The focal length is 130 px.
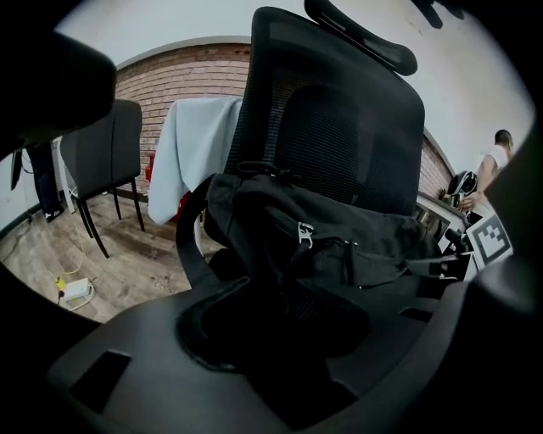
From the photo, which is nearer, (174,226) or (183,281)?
(183,281)

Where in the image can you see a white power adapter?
[76,291]

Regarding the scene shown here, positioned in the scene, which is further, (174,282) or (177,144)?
(174,282)

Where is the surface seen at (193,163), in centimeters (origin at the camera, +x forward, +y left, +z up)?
(31.3, 21.8, 14.8)

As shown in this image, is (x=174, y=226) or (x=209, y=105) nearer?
(x=209, y=105)

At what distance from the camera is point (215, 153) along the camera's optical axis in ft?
0.993

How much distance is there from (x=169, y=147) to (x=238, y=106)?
0.780ft

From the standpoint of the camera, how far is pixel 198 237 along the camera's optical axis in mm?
590

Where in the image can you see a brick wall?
(182,76)

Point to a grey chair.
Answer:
(102,153)

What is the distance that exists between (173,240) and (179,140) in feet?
2.180

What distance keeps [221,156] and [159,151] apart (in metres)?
0.202

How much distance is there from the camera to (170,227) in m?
0.792

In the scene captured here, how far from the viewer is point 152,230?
27.97 inches

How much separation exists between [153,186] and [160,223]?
135mm

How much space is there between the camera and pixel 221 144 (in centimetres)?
30.0

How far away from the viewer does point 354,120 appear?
0.544ft

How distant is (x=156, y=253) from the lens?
0.576 meters

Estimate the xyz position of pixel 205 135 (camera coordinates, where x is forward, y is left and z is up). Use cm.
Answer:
(28.3, 17.4, 21.3)

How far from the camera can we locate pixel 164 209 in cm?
35.0
